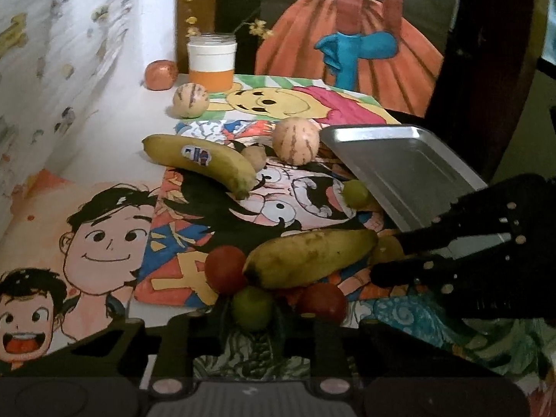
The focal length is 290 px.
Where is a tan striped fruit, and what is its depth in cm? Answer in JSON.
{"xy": [296, 135], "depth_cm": 27.1}
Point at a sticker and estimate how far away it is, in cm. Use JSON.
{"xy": [195, 154], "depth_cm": 25.5}
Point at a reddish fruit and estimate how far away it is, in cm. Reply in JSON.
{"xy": [324, 300], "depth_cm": 15.2}
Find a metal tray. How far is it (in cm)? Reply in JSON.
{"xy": [413, 175], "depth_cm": 30.1}
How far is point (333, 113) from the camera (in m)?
0.425
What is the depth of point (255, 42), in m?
0.646
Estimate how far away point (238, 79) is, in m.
0.511
